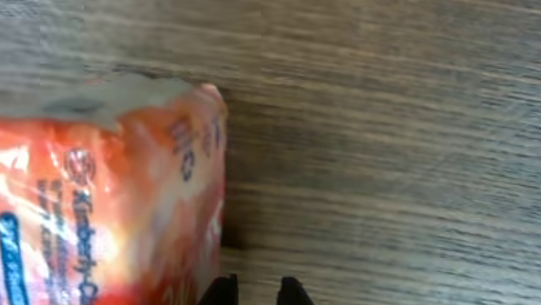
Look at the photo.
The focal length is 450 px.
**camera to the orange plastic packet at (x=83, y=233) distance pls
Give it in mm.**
Around 55 mm

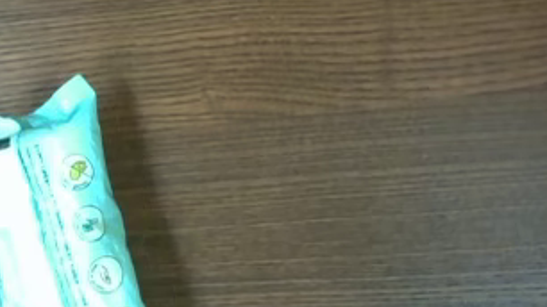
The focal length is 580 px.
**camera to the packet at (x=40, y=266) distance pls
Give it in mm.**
Around 198 mm

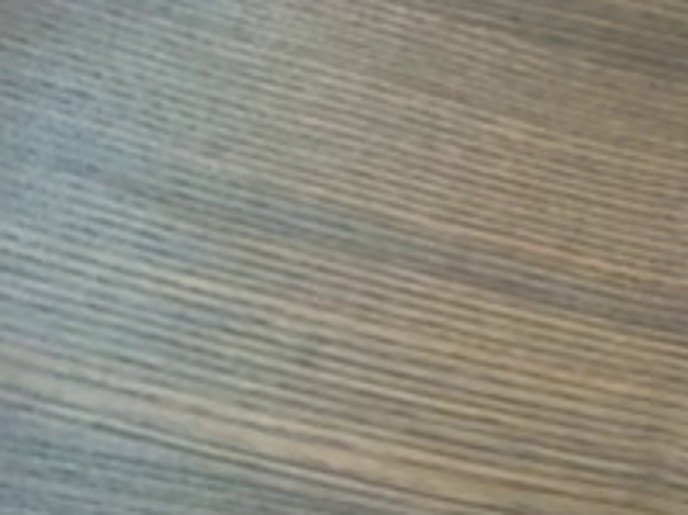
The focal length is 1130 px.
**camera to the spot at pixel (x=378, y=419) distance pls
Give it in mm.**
Around 236 mm

